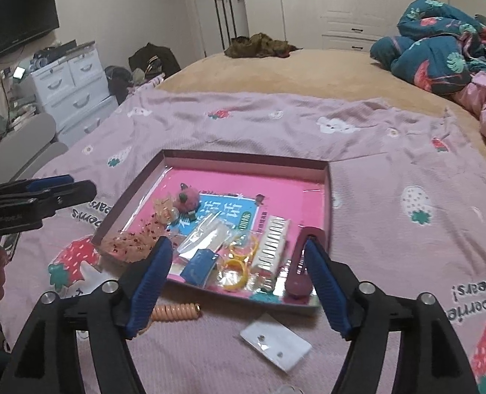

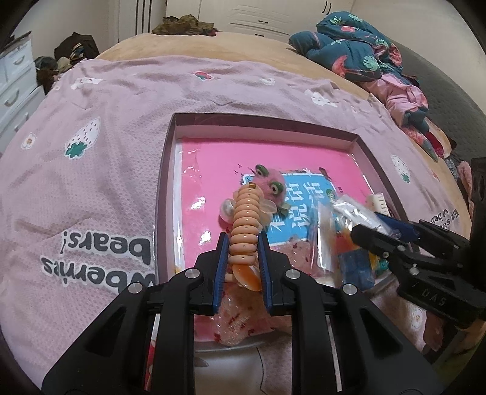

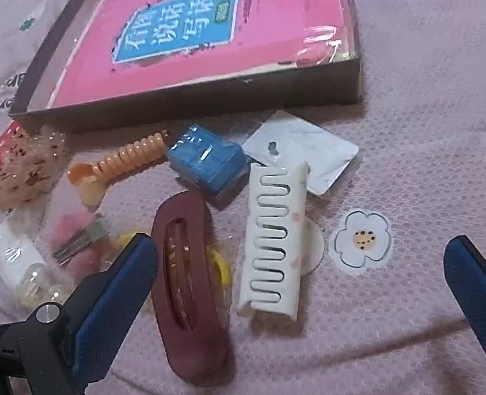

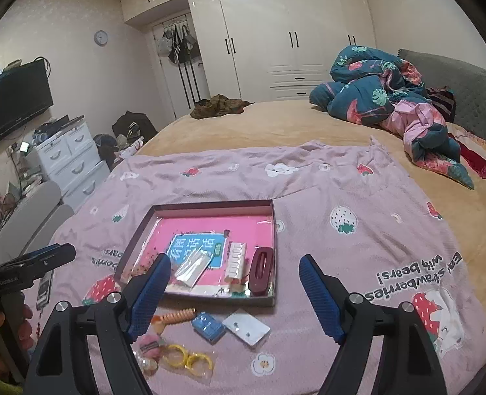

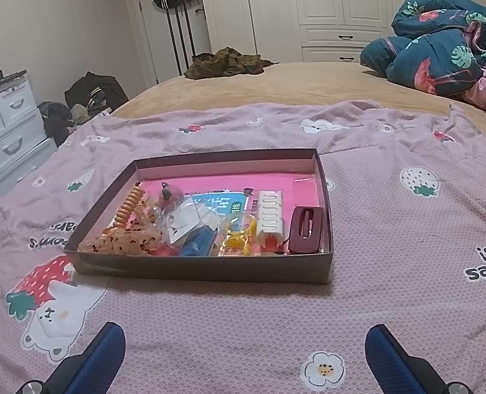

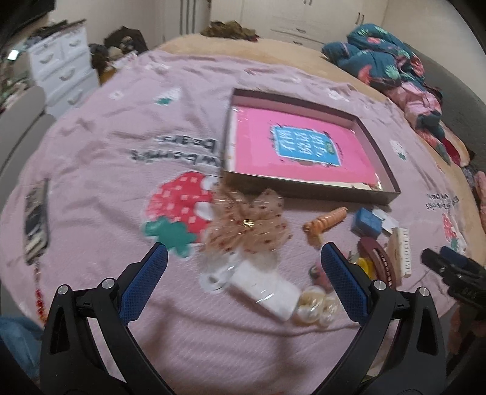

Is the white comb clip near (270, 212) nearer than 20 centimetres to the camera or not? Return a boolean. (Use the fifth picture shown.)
False

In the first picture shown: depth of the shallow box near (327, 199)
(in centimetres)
The distance from the camera to the shallow box near (327, 199) comes out to 30.5 centimetres.

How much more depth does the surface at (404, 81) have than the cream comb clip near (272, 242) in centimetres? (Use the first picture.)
The extra depth of the surface at (404, 81) over the cream comb clip near (272, 242) is 52.6 centimetres.

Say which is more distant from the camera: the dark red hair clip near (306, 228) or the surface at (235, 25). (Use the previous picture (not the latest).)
Of the dark red hair clip near (306, 228) and the surface at (235, 25), the one with the larger depth is the surface at (235, 25).

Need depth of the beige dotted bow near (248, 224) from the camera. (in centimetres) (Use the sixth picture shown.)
Measured from the camera, the beige dotted bow near (248, 224) is 18.2 centimetres away.

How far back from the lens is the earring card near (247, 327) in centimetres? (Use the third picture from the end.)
As far as I can tell, the earring card near (247, 327) is 24.6 centimetres from the camera.

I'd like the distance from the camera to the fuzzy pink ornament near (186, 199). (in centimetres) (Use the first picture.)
The distance from the camera to the fuzzy pink ornament near (186, 199) comes out to 32.2 centimetres.

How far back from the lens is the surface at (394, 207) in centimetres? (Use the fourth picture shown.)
Looking through the camera, the surface at (394, 207) is about 37.3 centimetres away.

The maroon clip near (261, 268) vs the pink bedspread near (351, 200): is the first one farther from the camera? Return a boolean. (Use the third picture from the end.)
False

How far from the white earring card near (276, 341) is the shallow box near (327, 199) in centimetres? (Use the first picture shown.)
A straight line from the shallow box near (327, 199) to the white earring card near (276, 341) would be 19.8 centimetres long.

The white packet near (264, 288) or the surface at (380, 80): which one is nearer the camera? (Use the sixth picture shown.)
Between the white packet near (264, 288) and the surface at (380, 80), the one more in the foreground is the white packet near (264, 288).

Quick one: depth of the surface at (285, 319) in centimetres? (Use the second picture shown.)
The distance from the camera to the surface at (285, 319) comes out to 10.1 centimetres.

